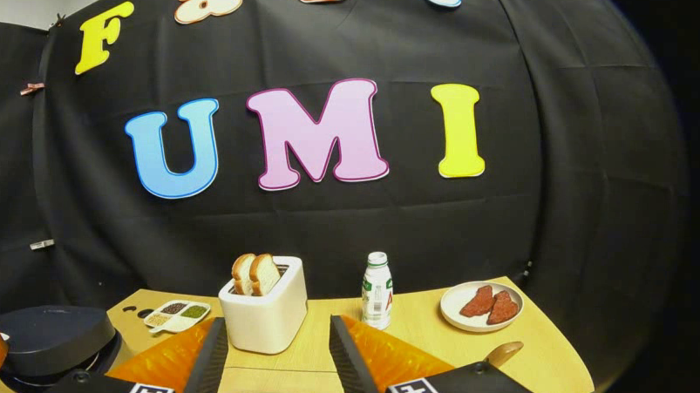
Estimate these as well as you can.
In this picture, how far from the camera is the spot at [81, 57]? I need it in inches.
~21.2 in.

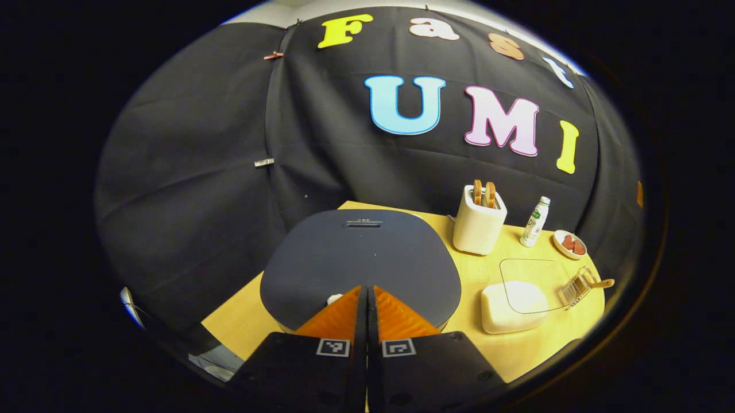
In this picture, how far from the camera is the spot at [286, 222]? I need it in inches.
~38.8 in.

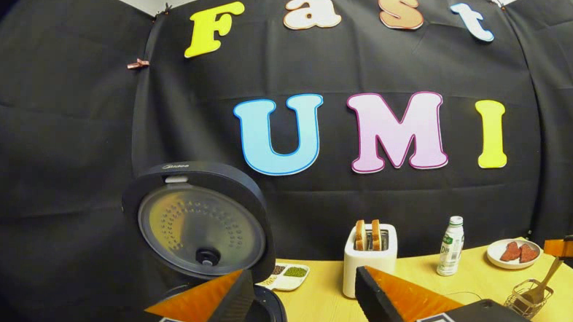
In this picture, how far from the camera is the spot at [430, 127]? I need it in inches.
~27.8 in.

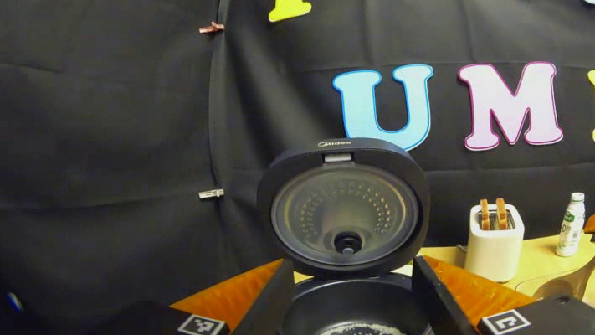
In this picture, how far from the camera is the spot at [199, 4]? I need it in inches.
~34.6 in.

